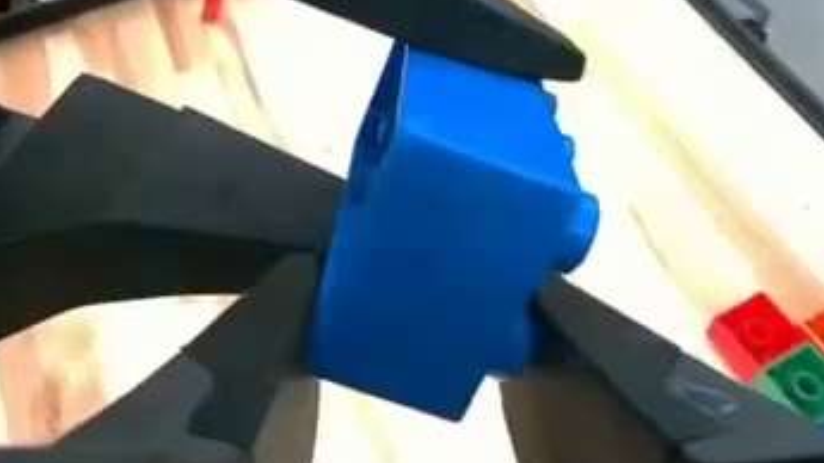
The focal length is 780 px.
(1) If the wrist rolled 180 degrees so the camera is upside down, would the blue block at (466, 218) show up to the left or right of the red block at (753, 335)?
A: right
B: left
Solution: A: right
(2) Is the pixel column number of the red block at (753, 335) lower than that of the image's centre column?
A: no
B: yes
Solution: A: no
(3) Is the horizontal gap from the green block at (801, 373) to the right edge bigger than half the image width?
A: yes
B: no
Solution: B: no
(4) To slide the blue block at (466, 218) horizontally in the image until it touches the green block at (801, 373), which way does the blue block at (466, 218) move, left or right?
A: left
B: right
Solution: B: right
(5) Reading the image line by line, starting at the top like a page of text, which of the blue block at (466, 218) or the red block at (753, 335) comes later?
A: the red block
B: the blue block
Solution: A: the red block
